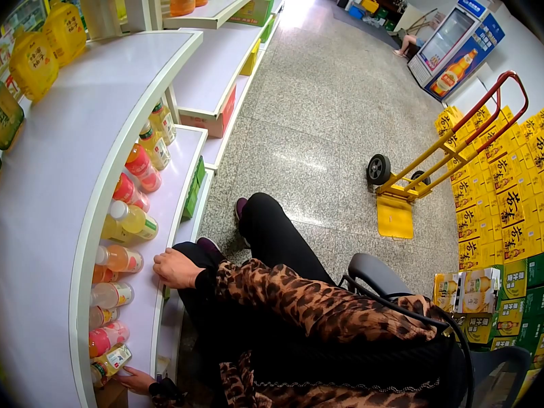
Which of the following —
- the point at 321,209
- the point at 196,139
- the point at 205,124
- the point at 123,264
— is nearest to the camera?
the point at 123,264

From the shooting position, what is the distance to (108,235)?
37.8cm

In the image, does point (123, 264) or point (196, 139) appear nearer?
point (123, 264)

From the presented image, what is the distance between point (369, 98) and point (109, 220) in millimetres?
2010

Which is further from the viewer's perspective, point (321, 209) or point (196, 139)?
point (321, 209)

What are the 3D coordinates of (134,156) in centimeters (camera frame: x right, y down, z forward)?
(-31.1, -10.6, 38.9)

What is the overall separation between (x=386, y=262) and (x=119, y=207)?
1341 millimetres

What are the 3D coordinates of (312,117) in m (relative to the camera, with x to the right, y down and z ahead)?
(0.280, -0.585, 1.323)

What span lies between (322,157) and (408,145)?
0.975m

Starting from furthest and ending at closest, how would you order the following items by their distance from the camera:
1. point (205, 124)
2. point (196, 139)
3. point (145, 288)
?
point (205, 124) → point (196, 139) → point (145, 288)

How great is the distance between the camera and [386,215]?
1.212 meters

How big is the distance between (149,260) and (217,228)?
1.616 ft

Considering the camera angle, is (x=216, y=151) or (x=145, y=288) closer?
(x=145, y=288)

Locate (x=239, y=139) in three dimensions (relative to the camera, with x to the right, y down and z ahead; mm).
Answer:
(-183, -364, 1142)

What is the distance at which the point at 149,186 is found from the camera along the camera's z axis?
50.6 centimetres

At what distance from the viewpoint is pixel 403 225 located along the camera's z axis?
48.47 inches

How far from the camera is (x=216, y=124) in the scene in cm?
95.6

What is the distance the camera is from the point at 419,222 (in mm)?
1297

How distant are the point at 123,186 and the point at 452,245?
2.197 meters

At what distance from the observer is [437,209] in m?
1.392

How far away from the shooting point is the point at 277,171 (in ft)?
3.712

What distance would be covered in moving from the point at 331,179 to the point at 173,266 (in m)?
0.999

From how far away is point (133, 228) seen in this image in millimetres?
388
